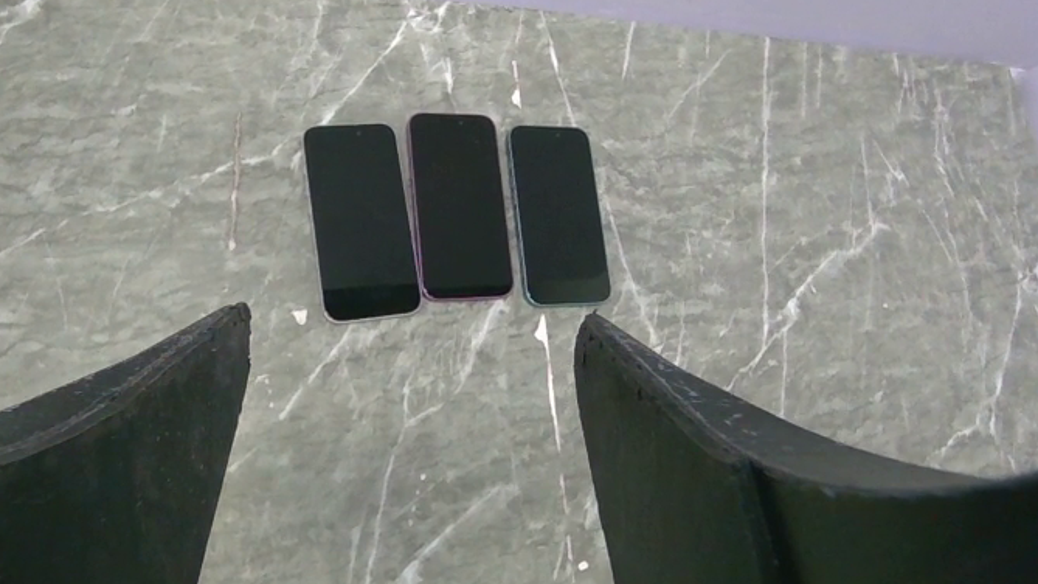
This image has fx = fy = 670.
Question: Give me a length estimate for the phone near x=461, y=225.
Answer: 14.5 centimetres

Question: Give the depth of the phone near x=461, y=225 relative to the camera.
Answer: 50.2 centimetres

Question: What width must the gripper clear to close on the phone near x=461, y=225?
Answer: 7.1 centimetres

